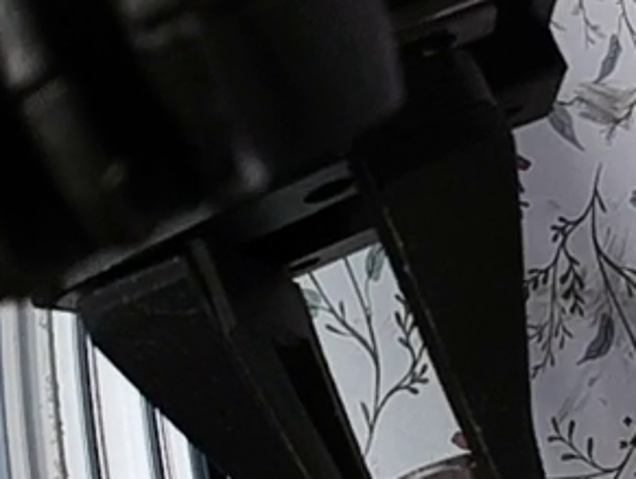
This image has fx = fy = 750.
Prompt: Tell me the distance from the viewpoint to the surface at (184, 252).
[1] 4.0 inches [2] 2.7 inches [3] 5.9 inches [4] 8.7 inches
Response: [1]

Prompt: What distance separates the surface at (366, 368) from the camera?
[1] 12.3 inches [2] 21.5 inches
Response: [1]

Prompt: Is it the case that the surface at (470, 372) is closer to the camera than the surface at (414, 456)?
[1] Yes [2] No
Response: [1]

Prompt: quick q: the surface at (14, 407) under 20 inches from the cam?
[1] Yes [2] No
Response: [1]

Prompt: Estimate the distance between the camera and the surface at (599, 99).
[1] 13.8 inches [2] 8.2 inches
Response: [1]

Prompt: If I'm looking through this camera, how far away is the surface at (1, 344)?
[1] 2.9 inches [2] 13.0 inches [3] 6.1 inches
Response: [2]

